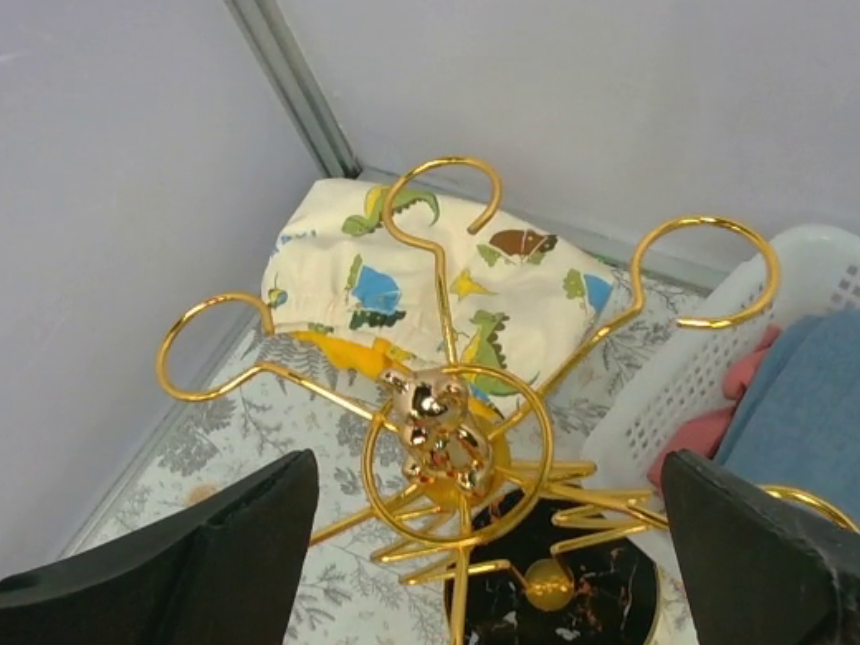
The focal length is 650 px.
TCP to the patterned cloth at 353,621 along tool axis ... 9 centimeters
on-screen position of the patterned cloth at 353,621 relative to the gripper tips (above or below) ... Below
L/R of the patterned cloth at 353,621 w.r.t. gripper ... Left
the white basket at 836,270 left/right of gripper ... Right
